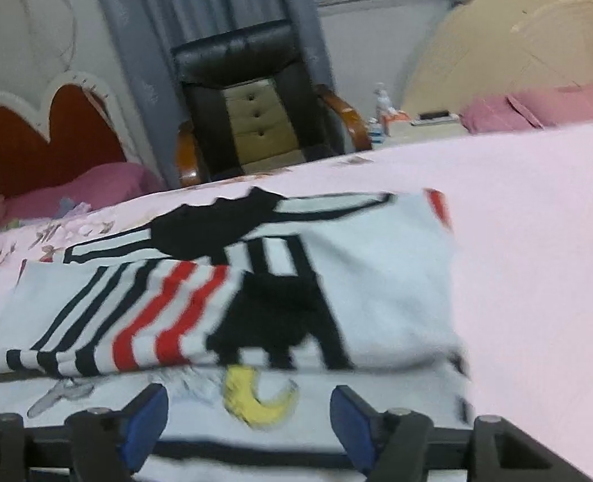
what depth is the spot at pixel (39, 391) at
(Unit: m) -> 0.295 m
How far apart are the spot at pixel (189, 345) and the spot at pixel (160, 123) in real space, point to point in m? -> 1.472 m
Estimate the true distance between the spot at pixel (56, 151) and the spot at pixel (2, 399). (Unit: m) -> 1.685 m
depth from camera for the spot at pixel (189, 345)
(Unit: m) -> 0.295 m
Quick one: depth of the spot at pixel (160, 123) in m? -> 1.579 m
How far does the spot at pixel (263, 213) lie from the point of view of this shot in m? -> 0.446 m
